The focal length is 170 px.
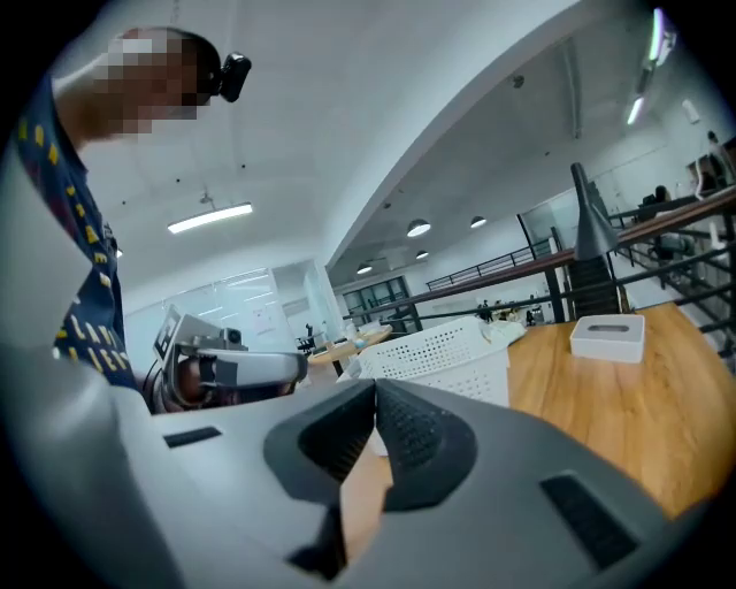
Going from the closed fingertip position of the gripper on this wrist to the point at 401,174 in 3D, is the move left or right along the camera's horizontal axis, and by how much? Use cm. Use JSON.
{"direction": "right", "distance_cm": 25.5}

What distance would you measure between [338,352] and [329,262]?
2.408m

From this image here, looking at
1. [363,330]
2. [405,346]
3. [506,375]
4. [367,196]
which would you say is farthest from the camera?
[363,330]

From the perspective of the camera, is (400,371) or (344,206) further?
(344,206)

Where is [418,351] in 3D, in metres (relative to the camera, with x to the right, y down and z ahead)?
(0.128, 0.178, 0.507)

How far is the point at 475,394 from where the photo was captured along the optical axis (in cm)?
25.5

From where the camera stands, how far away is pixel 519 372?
1.313 feet

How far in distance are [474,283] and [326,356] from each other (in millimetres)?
1420

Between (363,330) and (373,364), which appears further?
(363,330)

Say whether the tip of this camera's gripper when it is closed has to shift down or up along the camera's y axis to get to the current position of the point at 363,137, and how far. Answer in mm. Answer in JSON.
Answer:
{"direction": "up", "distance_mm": 1761}

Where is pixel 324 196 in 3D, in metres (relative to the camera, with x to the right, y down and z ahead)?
(-0.892, -1.698, 2.725)

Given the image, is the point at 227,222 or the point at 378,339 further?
the point at 227,222

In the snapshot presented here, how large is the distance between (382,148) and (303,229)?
2536 millimetres

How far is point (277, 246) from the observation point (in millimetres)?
3095

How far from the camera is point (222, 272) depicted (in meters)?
2.528

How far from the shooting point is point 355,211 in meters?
2.071

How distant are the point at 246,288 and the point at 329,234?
1.836 m

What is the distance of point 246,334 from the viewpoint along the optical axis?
2.570 metres

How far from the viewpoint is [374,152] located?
1.474 m

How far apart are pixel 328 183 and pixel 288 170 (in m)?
0.718

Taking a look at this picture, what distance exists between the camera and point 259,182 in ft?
7.443

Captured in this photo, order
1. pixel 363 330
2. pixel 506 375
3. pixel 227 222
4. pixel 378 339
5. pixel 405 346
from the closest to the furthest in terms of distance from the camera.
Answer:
pixel 506 375, pixel 405 346, pixel 378 339, pixel 363 330, pixel 227 222

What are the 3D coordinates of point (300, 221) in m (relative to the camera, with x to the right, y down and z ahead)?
(-1.584, -1.515, 3.322)

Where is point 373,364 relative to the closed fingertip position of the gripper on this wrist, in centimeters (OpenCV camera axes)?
(-0.2, 17.3, 42.4)

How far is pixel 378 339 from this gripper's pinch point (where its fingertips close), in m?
1.498

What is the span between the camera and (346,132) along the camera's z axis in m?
1.695

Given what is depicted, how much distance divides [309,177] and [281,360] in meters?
3.463
